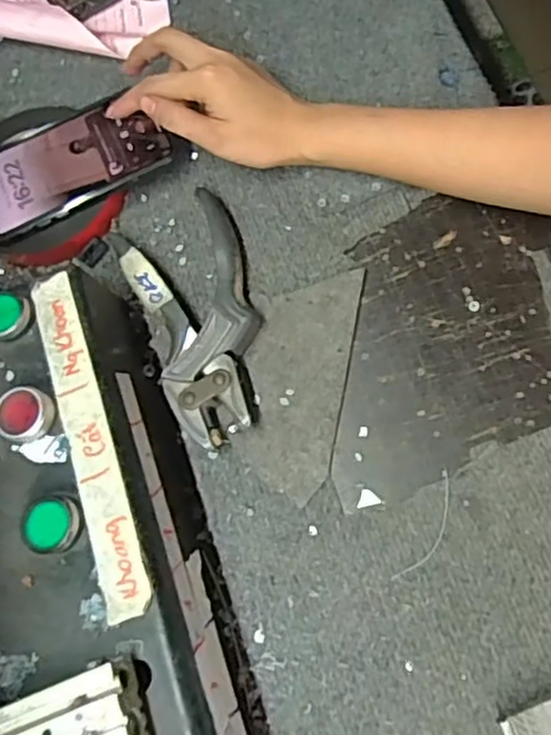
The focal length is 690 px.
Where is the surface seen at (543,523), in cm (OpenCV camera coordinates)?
(16.2, 9.1, 42.1)

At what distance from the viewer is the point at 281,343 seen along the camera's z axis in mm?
467

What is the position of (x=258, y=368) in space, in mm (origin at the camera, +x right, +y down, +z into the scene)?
(-10, -1, 469)

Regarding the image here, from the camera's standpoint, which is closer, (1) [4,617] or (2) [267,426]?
(1) [4,617]

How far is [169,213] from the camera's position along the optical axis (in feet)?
1.66

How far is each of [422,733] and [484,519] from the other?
0.12 meters

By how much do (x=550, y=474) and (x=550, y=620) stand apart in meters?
0.08

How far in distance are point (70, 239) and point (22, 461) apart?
17.3 centimetres

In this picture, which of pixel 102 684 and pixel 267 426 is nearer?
pixel 102 684

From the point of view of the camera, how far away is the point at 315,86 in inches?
19.73

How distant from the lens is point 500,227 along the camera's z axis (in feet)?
1.51

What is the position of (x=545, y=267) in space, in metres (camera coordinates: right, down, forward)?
(0.182, -0.068, 0.448)

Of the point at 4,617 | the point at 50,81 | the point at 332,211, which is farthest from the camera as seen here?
the point at 50,81

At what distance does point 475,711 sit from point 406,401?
176 millimetres

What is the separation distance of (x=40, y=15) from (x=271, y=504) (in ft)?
1.33

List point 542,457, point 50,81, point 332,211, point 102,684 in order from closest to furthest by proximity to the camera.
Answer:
point 102,684, point 542,457, point 332,211, point 50,81

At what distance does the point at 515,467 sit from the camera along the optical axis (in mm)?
429

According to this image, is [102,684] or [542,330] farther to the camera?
[542,330]

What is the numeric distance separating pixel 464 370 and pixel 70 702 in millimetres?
279

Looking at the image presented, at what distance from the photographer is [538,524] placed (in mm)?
421

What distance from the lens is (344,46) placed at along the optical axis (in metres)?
0.51

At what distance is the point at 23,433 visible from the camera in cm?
39.0

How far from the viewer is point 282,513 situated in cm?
44.9
